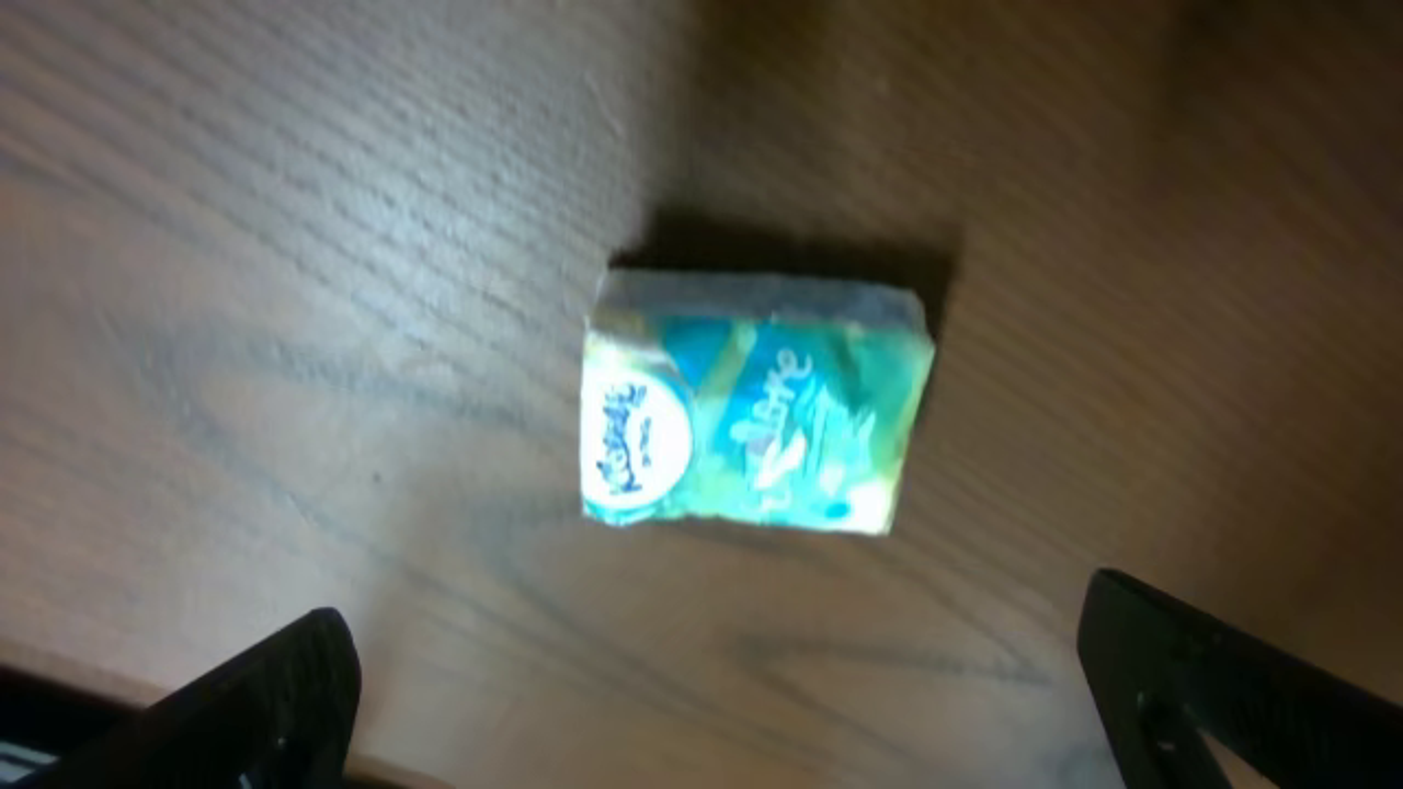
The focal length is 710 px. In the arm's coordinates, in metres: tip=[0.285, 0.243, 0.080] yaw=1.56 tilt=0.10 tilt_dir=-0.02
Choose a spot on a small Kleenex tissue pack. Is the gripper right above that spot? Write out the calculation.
Small Kleenex tissue pack: at (757, 371)
Spot straight below the gripper: (696, 419)
Offset right in the picture ~ 0.012 m
Offset up in the picture ~ 0.009 m
Picture right, in the arm's axes = (cos(yaw), sin(yaw)) = (cos(1.56), sin(1.56)) = (0.011, 1.000)
Picture up, in the arm's axes = (-sin(yaw), cos(yaw)) = (-1.000, 0.011)
Move = offset right * picture right + offset up * picture up = 0.012 * (0.011, 1.000) + 0.009 * (-1.000, 0.011) = (-0.009, 0.012) m
Goal = tip + move = (0.285, 0.243) + (-0.009, 0.012) = (0.276, 0.255) m
Distance to move = sqrt((-0.009)**2 + 0.012**2) = 0.015 m
Lined up (within 0.02 m)? 0.015 < 0.02, so yes
